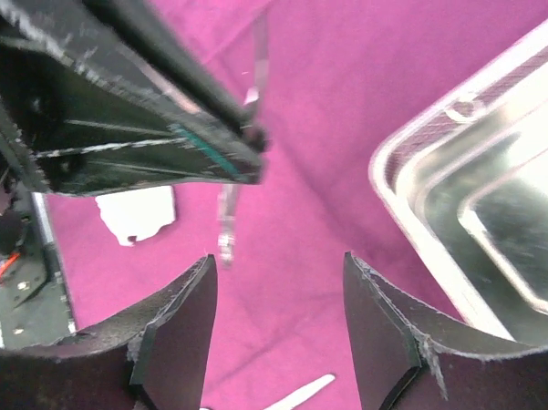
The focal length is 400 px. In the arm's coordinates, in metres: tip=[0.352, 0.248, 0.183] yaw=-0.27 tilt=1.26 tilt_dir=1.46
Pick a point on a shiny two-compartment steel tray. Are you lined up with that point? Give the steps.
Shiny two-compartment steel tray: at (522, 177)
Going straight down, the gripper lands at: (375, 309)
Gap right in the image: about 0.110 m
Gap up in the image: about 0.083 m
Image right, in the arm's axes = (cos(yaw), sin(yaw)) = (cos(-0.27), sin(-0.27)) = (0.964, -0.267)
Image up, in the arm's axes = (-sin(yaw), cos(yaw)) = (0.267, 0.964)
Move = gap right * image right + gap up * image up = 0.110 * (0.964, -0.267) + 0.083 * (0.267, 0.964) = (0.128, 0.051) m
Goal = tip + move = (0.352, 0.248) + (0.128, 0.051) = (0.480, 0.299) m
Length of the move = sqrt(0.128^2 + 0.051^2) = 0.138 m
Lined up (within 0.02 m)? 0.138 >= 0.02, so no
